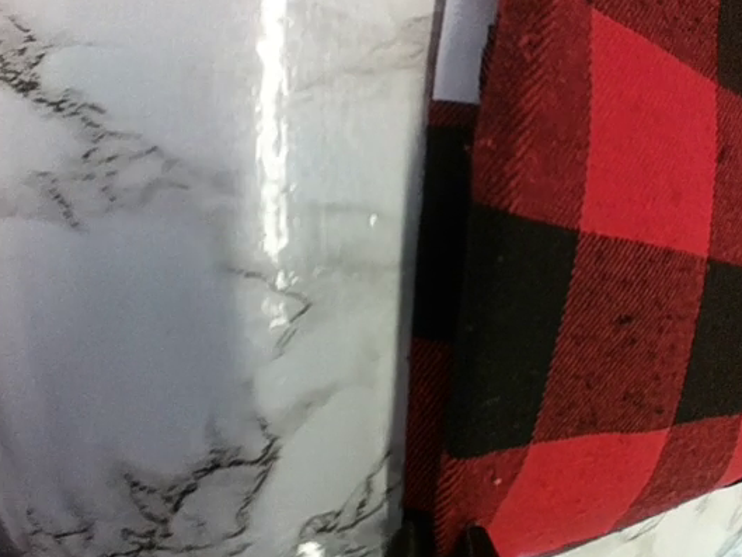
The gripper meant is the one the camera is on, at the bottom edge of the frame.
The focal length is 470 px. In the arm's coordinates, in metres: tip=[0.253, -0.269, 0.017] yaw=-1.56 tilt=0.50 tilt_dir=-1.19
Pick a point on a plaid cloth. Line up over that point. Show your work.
Plaid cloth: at (648, 220)
Going straight down, the gripper lands at: (442, 547)
Gap right in the image ≈ 0.038 m
Gap up in the image ≈ 0.068 m
Image right, in the arm's axes = (cos(yaw), sin(yaw)) = (cos(-1.56), sin(-1.56)) = (0.011, -1.000)
Image up, in the arm's axes = (-sin(yaw), cos(yaw)) = (1.000, 0.011)
Move = gap right * image right + gap up * image up = 0.038 * (0.011, -1.000) + 0.068 * (1.000, 0.011) = (0.068, -0.037) m
Goal = tip + move = (0.253, -0.269) + (0.068, -0.037) = (0.321, -0.306) m
Length of the move = sqrt(0.068^2 + (-0.037)^2) = 0.077 m
Lined up before moving (within 0.02 m)? 0.077 >= 0.02, so no
